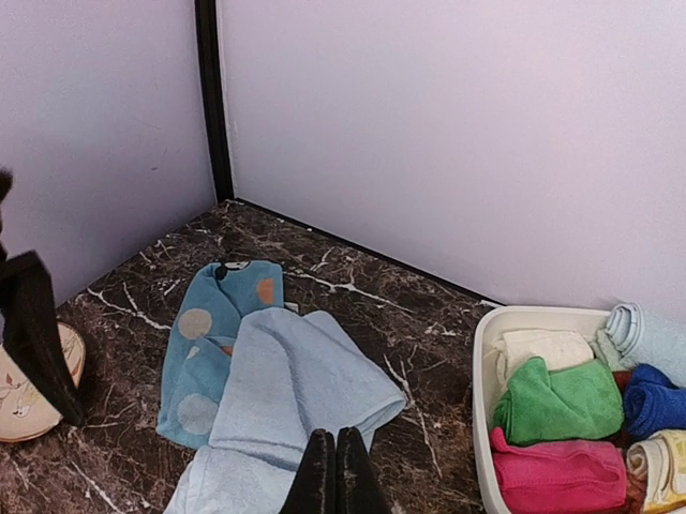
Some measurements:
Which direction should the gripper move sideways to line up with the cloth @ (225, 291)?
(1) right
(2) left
2
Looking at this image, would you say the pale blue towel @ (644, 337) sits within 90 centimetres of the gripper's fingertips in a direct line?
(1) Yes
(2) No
1
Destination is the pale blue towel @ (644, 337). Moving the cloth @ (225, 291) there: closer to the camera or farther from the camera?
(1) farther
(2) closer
2
